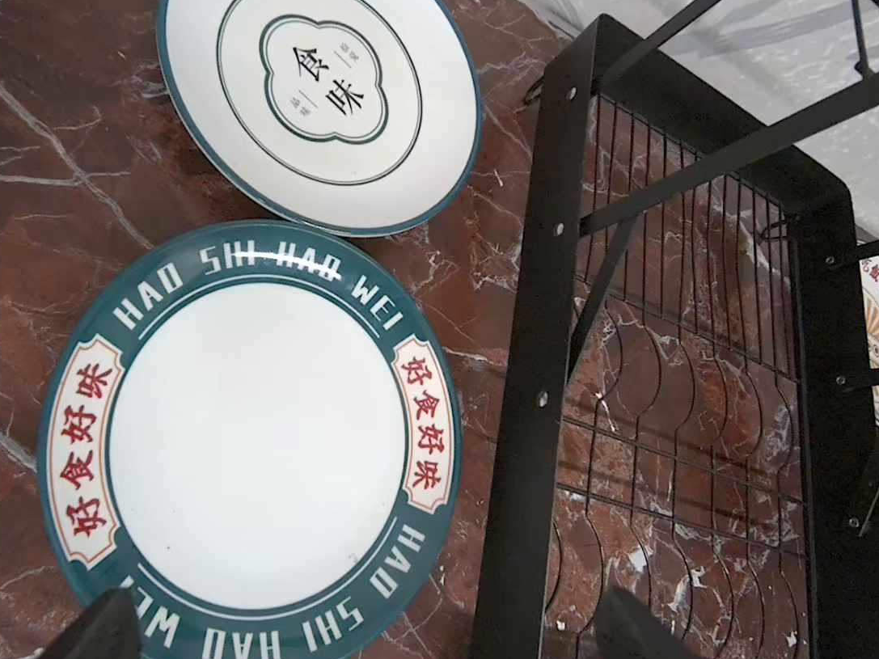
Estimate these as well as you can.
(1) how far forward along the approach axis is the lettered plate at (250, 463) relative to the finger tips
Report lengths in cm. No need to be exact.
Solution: 14 cm
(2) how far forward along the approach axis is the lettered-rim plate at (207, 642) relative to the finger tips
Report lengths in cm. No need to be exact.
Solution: 8 cm
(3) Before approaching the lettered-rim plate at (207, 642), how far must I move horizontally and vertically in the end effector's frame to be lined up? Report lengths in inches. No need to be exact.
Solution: 3 in left, 5 in down
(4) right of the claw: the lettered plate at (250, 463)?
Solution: no
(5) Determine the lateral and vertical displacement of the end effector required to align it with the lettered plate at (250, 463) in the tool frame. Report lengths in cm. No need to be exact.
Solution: 6 cm left, 9 cm down
